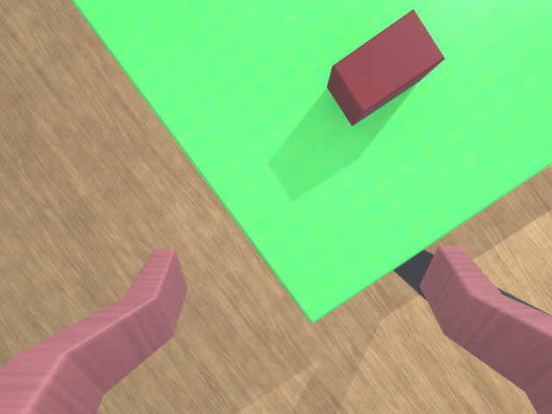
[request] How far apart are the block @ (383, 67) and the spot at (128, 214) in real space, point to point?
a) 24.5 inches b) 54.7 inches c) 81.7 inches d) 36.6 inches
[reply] d
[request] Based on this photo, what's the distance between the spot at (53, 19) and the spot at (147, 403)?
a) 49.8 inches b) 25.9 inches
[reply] a
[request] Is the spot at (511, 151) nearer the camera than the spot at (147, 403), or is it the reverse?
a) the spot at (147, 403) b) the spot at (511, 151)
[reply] b
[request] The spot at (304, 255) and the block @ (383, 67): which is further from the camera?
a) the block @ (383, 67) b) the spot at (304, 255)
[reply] b
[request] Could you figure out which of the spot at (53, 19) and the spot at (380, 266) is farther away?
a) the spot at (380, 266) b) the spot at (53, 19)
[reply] b
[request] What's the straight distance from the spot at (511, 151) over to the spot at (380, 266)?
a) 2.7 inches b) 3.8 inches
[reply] b
